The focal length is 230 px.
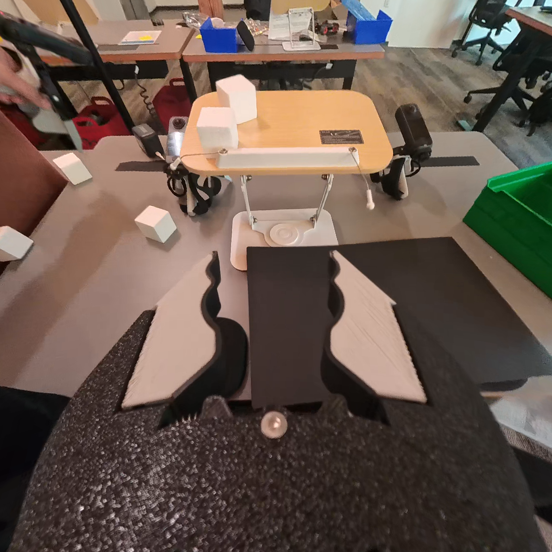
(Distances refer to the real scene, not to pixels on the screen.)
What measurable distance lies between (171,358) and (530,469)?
27.0 cm

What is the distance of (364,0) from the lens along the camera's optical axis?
322.6 cm

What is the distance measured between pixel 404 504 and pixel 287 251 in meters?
0.439

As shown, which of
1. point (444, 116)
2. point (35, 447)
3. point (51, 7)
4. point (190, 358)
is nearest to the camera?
point (190, 358)

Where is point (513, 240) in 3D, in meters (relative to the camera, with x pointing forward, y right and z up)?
(0.445, 0.456, 0.069)

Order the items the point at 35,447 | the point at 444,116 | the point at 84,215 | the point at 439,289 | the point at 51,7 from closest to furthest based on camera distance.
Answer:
the point at 35,447 → the point at 439,289 → the point at 84,215 → the point at 51,7 → the point at 444,116

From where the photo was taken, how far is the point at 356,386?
0.065 metres

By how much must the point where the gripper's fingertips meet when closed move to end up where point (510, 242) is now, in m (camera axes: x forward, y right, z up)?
(0.301, 0.459, 0.051)

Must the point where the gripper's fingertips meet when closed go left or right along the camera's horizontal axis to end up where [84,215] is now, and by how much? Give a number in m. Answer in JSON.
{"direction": "left", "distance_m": 0.453}

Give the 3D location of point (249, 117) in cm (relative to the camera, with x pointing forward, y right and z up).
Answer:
(40.8, -4.7, 27.9)

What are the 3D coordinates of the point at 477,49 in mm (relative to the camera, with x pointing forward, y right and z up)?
(3460, 3008, 3386)

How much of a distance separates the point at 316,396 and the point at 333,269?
262 millimetres

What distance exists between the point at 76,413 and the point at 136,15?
723.5 cm

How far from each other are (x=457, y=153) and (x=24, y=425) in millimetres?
1086

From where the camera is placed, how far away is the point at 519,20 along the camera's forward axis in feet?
5.462

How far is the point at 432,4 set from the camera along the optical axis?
10.542 feet

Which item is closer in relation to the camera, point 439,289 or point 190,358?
point 190,358

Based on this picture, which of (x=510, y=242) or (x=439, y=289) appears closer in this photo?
(x=439, y=289)

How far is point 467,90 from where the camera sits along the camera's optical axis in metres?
2.720

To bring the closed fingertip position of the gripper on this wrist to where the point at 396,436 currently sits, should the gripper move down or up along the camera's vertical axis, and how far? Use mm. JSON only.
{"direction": "down", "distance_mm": 49}

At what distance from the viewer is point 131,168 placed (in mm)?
646

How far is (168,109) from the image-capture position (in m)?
2.053

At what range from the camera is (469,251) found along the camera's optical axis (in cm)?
48.4

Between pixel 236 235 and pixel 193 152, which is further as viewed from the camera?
pixel 236 235

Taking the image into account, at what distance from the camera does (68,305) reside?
0.421 m

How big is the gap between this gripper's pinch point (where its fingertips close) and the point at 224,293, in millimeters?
300

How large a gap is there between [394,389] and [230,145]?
37.2 centimetres
